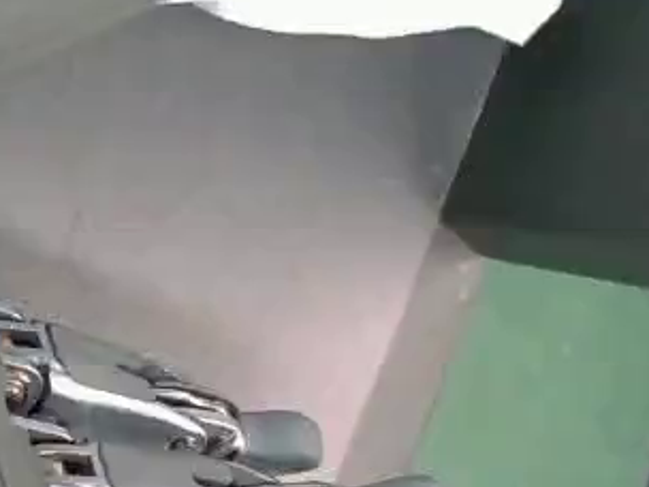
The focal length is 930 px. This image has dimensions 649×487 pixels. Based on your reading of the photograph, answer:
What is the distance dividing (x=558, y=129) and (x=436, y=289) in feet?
0.243

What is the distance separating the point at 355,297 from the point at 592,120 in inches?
4.13

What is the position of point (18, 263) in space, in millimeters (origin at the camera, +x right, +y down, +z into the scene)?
(-69, 5, 216)

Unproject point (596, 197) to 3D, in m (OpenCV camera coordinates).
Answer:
(0.093, -0.016, 0.309)

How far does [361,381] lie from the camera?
322 mm

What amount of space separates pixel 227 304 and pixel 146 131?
0.186 feet

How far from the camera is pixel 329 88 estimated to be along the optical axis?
28.8 centimetres

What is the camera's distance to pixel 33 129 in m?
0.214

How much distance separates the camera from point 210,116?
0.253m

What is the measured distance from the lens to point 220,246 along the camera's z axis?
262 millimetres

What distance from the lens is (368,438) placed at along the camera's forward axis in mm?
329

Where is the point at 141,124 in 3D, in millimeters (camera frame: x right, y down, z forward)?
(-45, -29, 236)

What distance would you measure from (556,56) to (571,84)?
15mm

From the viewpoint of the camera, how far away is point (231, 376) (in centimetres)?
27.4

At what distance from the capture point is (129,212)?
0.778ft

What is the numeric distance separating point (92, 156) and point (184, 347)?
0.060 meters

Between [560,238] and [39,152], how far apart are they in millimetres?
175

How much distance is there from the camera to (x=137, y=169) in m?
0.237
